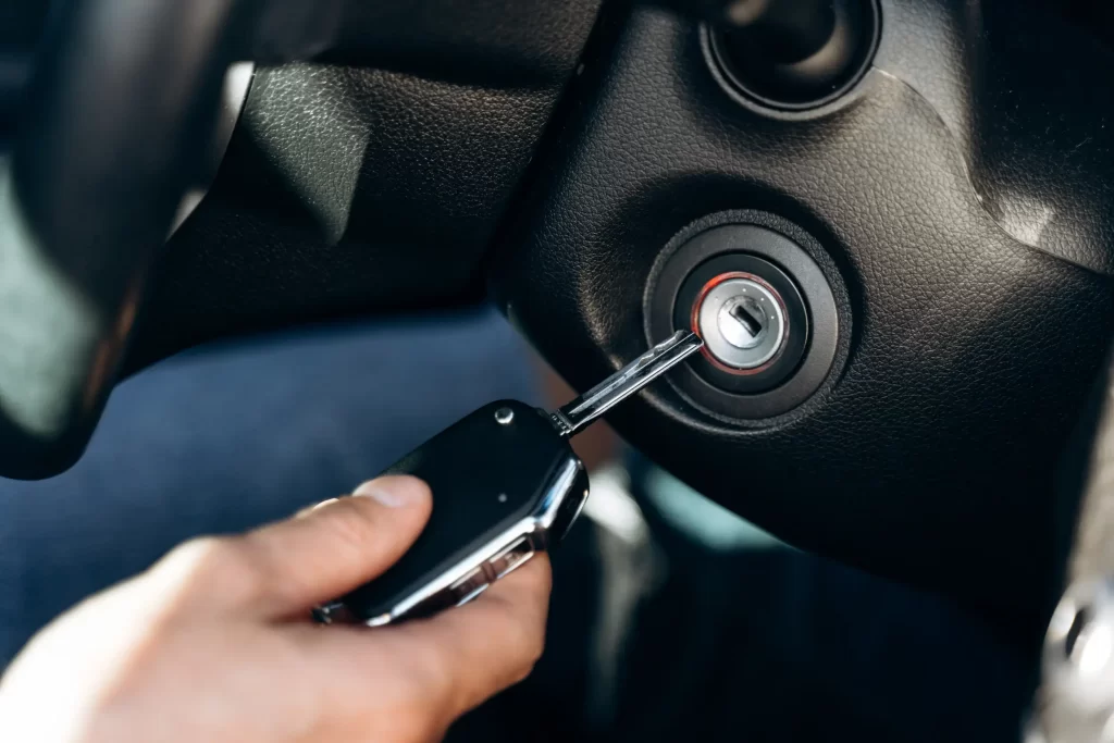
further back: the point at (276, 217) or the point at (118, 109)	The point at (276, 217).
the point at (334, 423) to the point at (611, 104) depth separation	11.7 centimeters.
camera range to the car key	36.1 centimeters.
d(the point at (611, 104), the car key at (495, 495))	10.2 centimeters.
the point at (276, 217) → the point at (118, 109) length	9.6 centimeters.
